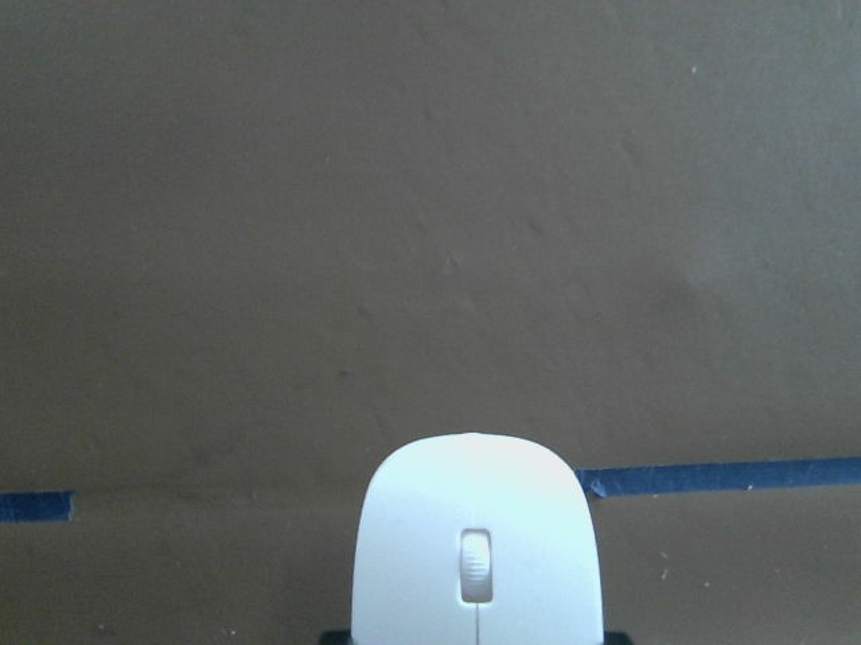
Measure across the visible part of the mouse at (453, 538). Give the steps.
Physical size ≈ 5.3 cm
Opposite edges: (357, 538), (595, 538)
Size in the image = 595 − 357 = 238 px
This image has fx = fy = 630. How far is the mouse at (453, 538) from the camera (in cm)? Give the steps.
Distance = focal length × physical size ÷ size in the image = 630 × 5.3 ÷ 238 = 14.0 cm
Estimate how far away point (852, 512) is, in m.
0.23
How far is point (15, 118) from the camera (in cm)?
21.3
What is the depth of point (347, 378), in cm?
21.8
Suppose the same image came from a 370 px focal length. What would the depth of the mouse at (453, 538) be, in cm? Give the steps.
Distance = focal length × physical size ÷ size in the image = 370 × 5.3 ÷ 238 = 8.2 cm
